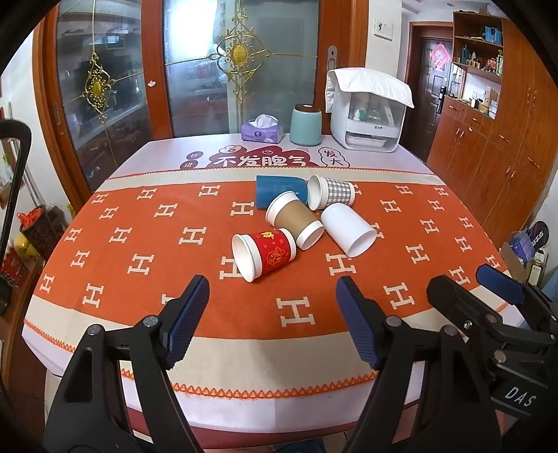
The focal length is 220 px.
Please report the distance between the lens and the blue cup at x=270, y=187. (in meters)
I'd say 0.430 meters.
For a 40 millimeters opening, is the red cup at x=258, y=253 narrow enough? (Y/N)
N.
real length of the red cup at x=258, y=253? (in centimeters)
Probably 10.2 centimeters.
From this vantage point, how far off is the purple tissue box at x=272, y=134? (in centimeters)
The depth is 74.2 centimeters.
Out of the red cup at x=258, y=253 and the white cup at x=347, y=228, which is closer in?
That would be the red cup.
